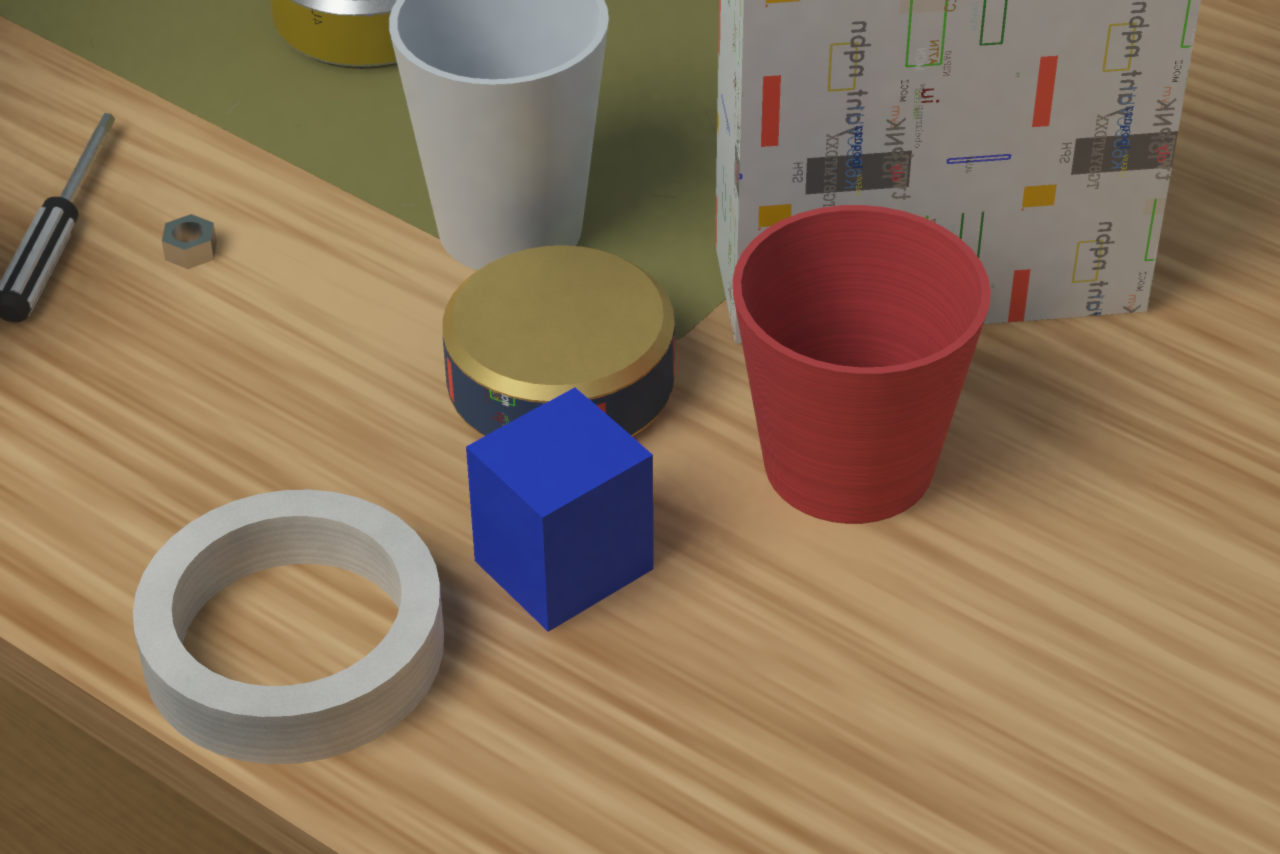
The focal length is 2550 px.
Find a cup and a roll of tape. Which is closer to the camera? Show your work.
Cup: pixel (856, 317), depth: about 91.8 cm
Roll of tape: pixel (304, 707), depth: about 81.0 cm
Comparison: 81.0 < 91.8
Closer: roll of tape
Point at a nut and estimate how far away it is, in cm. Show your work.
Location: (189, 241)
Endpoints: (163, 245), (215, 237)
Apparent size = sqrt((215 - 163)^2 + (245 - 237)^2) = 53 px
Actual size: about 2.1 cm
Distance from the camera = focal length * actual size / apparent size = 2550 * 2.1 / 53 = 101.0 cm
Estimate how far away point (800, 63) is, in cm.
88.0
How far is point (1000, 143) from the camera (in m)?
0.914
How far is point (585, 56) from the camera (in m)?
0.931
